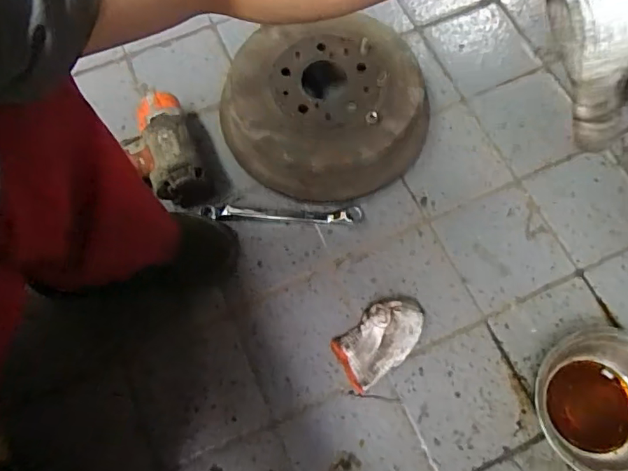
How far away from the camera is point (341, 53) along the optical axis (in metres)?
0.760

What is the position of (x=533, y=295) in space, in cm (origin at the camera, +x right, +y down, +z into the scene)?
(29.9, 8.1, 69.7)

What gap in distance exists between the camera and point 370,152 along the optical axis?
2.315 feet

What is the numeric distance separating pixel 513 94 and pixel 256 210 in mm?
447

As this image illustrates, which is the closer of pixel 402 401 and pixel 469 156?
pixel 402 401

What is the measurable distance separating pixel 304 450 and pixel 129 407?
23.1 centimetres

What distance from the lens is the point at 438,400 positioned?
2.105 feet

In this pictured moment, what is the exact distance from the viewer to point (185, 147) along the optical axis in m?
0.696

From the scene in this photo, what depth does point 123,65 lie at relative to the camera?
33.41 inches

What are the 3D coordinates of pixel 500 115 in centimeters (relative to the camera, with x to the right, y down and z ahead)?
(29.1, -18.8, 80.0)

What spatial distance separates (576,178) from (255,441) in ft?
1.941

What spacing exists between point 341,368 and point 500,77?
0.532 metres

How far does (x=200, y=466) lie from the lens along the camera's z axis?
61.9cm

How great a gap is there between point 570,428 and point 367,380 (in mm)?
255

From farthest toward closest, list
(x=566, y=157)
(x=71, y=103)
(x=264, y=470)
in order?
(x=566, y=157)
(x=264, y=470)
(x=71, y=103)

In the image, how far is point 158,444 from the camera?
2.082 ft

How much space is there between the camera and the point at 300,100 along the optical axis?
72.6 centimetres

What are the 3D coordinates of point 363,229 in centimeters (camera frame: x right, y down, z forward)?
(7.1, -0.9, 73.0)

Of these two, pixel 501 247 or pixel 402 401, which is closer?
pixel 402 401

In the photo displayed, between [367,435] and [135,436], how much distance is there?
11.42 inches

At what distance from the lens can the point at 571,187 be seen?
75.8 centimetres

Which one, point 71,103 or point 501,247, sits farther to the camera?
point 501,247

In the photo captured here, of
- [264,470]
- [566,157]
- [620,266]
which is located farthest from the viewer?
[566,157]
